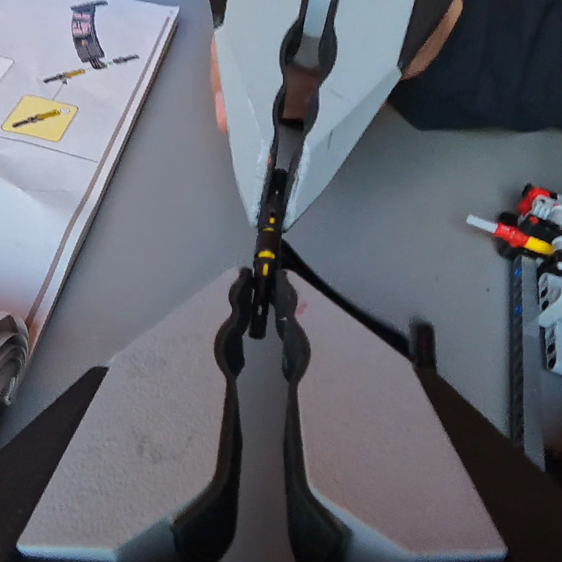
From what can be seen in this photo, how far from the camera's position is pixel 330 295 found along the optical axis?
0.732ft

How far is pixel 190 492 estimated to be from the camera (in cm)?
6.8

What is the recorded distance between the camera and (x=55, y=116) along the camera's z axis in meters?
0.25

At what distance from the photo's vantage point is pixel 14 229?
19.9 cm

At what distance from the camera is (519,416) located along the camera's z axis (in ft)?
0.66

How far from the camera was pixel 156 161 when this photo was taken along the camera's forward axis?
9.84 inches

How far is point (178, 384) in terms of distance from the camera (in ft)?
0.29

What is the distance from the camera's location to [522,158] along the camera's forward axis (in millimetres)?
333

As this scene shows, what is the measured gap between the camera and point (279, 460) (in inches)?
6.74
